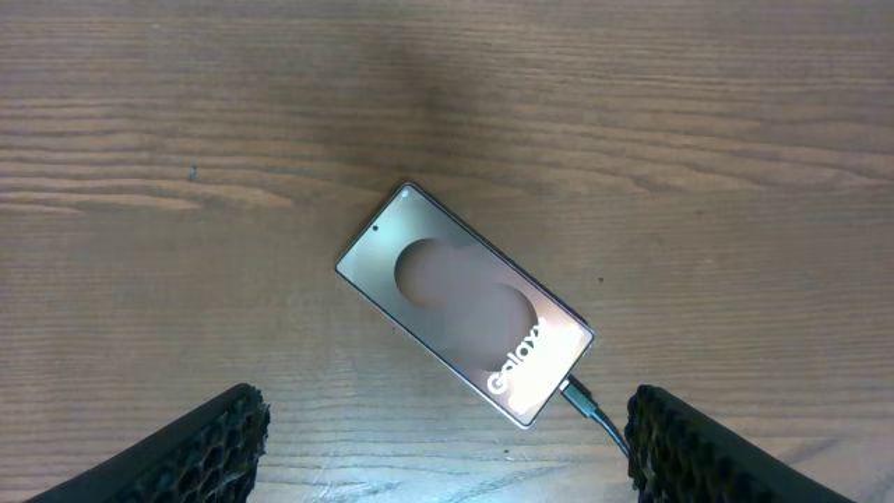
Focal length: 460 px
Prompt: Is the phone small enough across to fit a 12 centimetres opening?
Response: Yes

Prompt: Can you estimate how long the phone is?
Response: Around 15.9 centimetres

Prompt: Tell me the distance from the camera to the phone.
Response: Around 29.4 centimetres

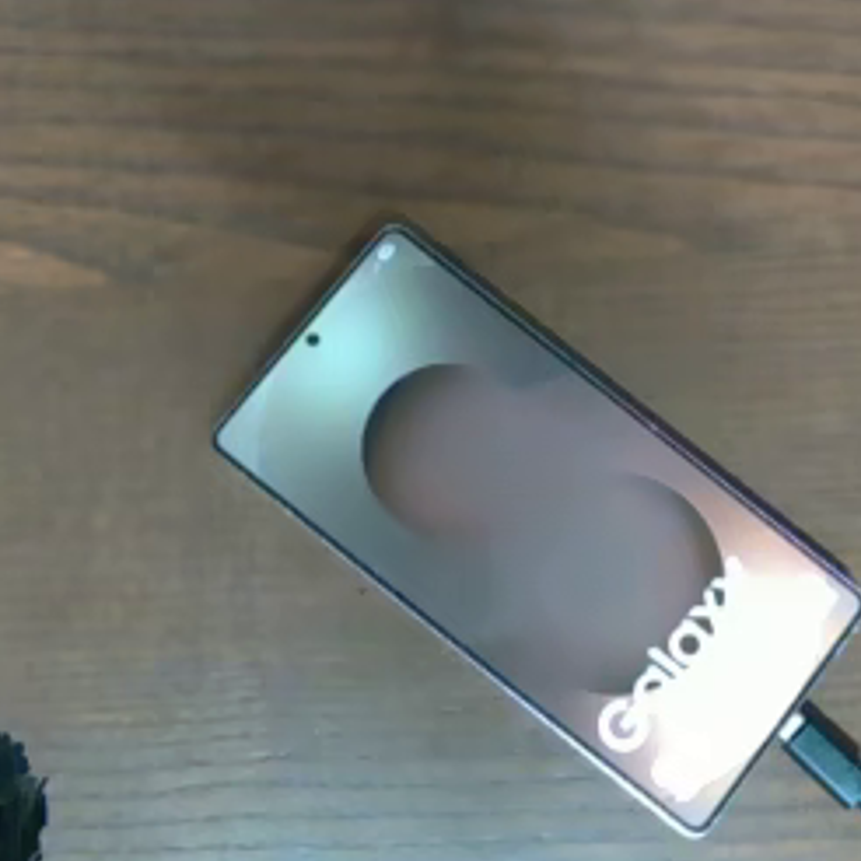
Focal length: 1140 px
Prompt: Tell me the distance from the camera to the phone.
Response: Around 29.5 centimetres

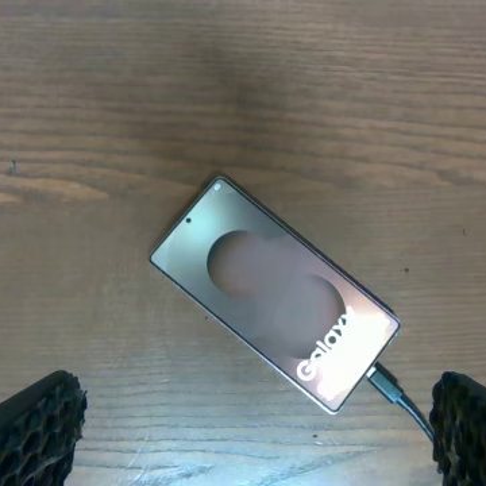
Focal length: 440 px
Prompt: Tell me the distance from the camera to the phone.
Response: Around 29.4 centimetres

